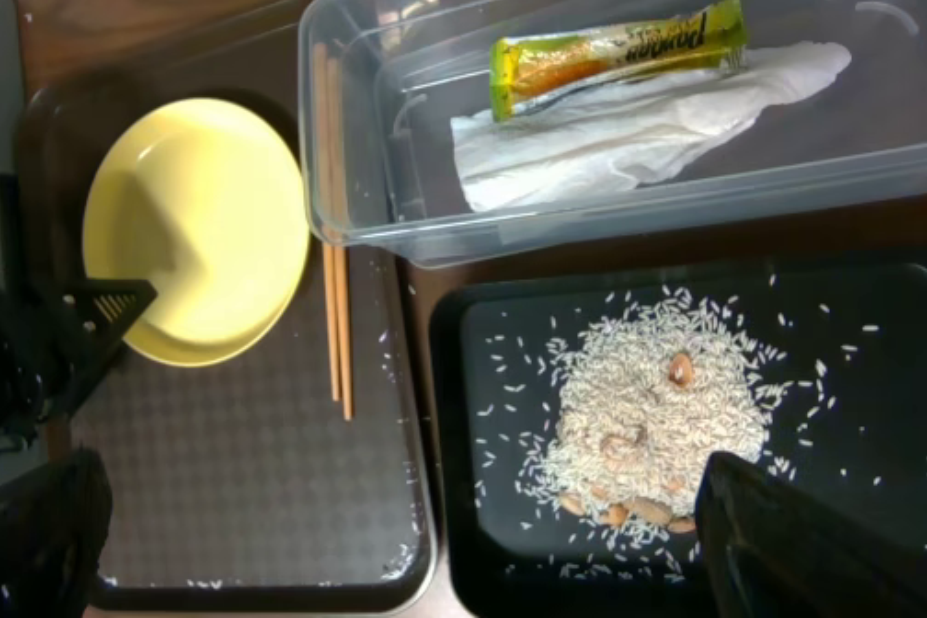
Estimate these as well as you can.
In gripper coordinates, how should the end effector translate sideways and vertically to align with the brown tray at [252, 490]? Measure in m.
left by 0.100, down by 0.228
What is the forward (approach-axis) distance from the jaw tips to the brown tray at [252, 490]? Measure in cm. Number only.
24.2
